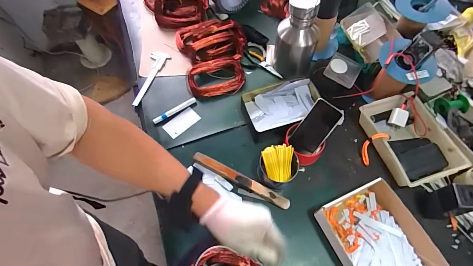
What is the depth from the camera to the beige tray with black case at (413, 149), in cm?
73.2
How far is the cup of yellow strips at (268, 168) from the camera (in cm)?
69.0
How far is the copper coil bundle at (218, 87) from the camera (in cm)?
85.3
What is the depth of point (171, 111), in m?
0.80
